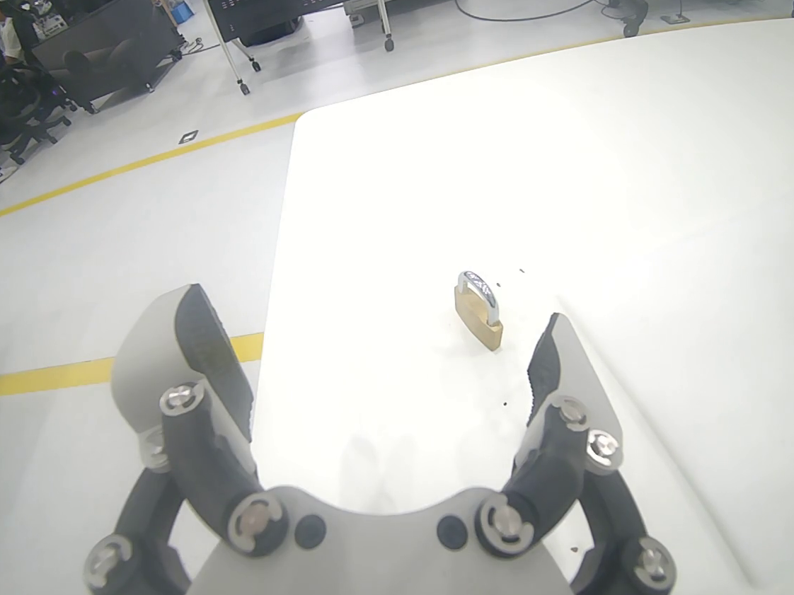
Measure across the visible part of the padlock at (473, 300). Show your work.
Actual size ≈ 5.0 cm
Opposite edges: (458, 278), (501, 340)
Apparent size = √((501 - 458)² + (340 - 278)²) = 75 px
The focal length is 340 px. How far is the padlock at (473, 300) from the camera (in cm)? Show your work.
Depth = focal length · actual size / apparent size = 340 · 5.0 / 75 = 22.7 cm
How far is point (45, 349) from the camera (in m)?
1.30
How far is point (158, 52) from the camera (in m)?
2.73
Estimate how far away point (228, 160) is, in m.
1.74
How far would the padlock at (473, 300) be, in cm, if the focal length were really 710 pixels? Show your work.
Depth = focal length · actual size / apparent size = 710 · 5.0 / 75 = 47.3 cm
